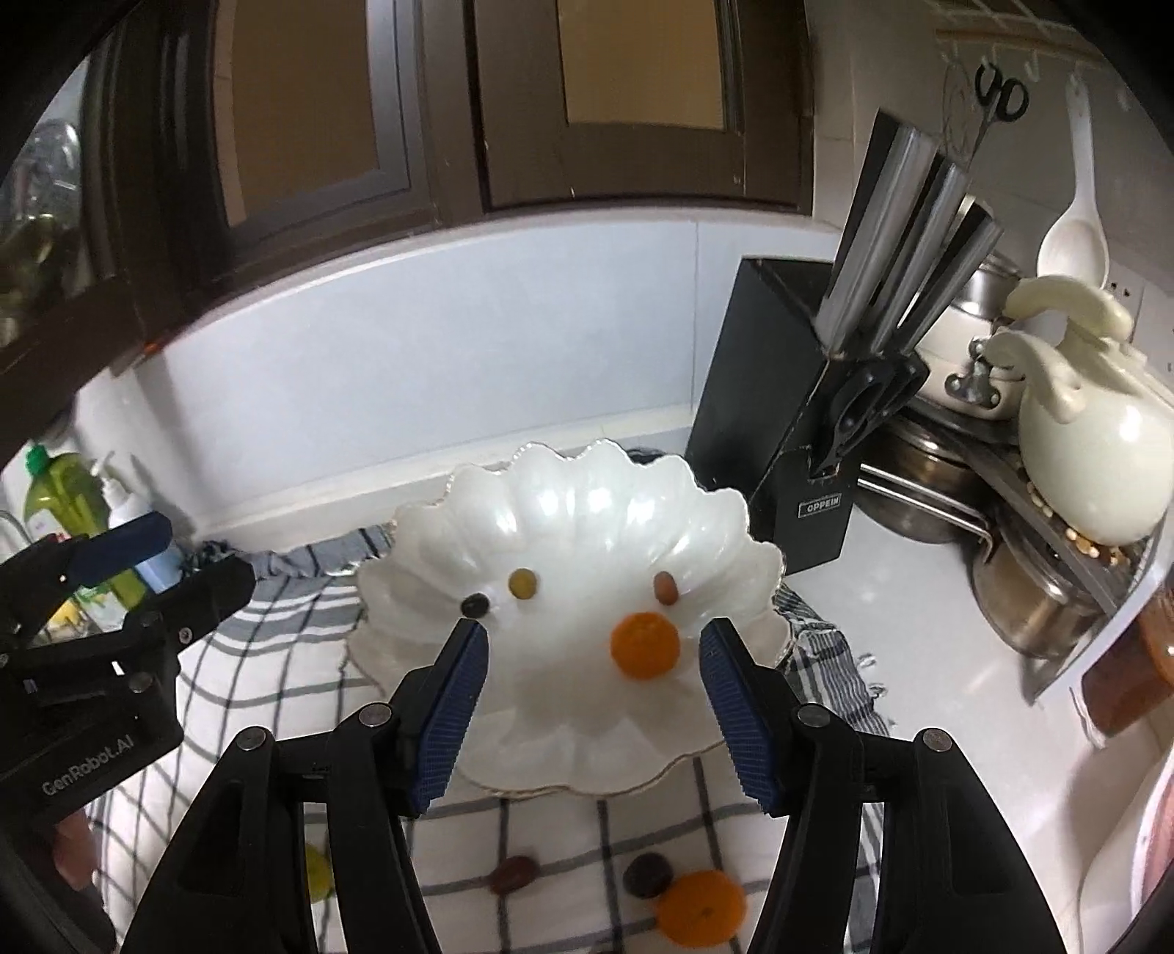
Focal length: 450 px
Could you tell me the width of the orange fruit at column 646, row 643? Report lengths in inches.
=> Maybe 1.7 in.
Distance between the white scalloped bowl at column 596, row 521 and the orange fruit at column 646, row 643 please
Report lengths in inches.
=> Just about 5.2 in.
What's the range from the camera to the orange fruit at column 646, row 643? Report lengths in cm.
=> It's 26.8 cm away.
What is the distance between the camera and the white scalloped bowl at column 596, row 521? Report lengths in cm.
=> Roughly 37.4 cm from the viewpoint.
